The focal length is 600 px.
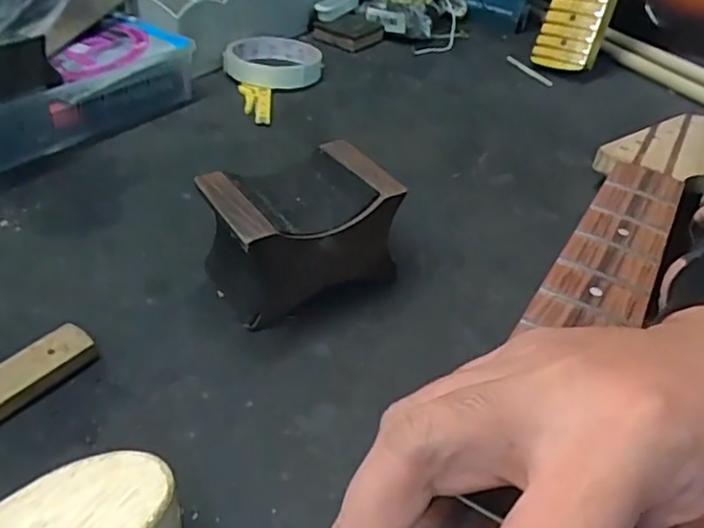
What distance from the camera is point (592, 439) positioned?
0.157 m

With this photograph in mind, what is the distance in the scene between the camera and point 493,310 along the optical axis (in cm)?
33.4

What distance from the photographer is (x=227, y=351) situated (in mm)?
296

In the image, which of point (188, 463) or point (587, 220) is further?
point (587, 220)

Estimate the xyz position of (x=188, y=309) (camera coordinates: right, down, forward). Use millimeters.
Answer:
(-86, 24, 318)

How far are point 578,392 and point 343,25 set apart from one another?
55.8cm

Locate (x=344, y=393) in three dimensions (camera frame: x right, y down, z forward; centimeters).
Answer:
(-0.4, 6.0, 28.3)

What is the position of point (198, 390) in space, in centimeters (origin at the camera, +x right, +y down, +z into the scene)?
(-7.0, 5.8, 27.6)

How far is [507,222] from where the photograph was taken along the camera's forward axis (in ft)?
1.311

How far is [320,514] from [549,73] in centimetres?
51.0

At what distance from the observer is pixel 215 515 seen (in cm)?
23.2

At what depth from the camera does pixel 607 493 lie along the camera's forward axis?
14.7cm

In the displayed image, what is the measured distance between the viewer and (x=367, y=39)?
0.624 m

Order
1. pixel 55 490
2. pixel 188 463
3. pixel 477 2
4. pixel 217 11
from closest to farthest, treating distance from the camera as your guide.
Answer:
1. pixel 55 490
2. pixel 188 463
3. pixel 217 11
4. pixel 477 2

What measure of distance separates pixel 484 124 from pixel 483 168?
8.6cm

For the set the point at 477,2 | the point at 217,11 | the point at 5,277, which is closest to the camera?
the point at 5,277

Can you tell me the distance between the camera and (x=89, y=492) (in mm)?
197

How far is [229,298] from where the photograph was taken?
32.3cm

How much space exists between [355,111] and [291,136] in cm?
8.6

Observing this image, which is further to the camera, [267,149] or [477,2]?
[477,2]

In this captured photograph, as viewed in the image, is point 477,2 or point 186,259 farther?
point 477,2

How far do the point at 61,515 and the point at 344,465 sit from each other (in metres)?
0.108

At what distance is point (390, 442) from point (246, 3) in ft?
1.580
